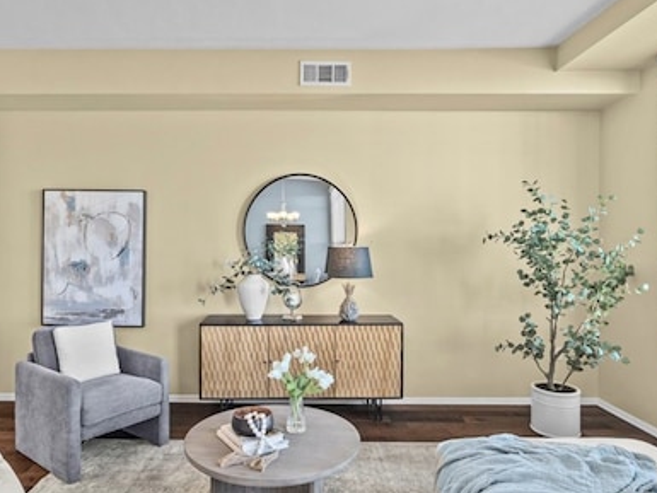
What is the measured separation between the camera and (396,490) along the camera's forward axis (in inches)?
104

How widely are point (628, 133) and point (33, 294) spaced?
16.3ft

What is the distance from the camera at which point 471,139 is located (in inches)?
163

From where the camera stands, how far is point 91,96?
141 inches

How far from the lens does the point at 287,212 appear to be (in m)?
4.06

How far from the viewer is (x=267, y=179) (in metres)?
4.06

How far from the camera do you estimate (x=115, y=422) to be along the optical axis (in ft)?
9.33

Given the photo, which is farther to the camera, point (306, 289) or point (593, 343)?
point (306, 289)

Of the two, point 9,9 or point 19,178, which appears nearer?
point 9,9

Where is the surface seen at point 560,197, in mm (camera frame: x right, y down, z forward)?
(1936, -417, 4196)

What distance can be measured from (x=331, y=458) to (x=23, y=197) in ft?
11.4

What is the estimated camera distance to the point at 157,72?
356 cm

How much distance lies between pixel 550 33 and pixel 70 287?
163 inches

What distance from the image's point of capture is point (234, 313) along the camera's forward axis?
160 inches

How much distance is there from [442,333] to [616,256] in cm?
141

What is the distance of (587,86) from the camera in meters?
3.73

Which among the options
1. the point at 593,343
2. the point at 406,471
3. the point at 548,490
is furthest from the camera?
the point at 593,343

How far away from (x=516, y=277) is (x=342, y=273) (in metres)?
1.53

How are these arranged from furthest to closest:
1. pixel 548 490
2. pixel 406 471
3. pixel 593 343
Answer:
pixel 593 343 → pixel 406 471 → pixel 548 490

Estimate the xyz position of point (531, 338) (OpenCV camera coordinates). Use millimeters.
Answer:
(1446, 662, 3572)

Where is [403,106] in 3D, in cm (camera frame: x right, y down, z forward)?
(60, -113, 396)

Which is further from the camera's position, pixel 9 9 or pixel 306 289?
pixel 306 289

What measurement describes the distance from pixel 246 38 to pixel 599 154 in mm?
3031
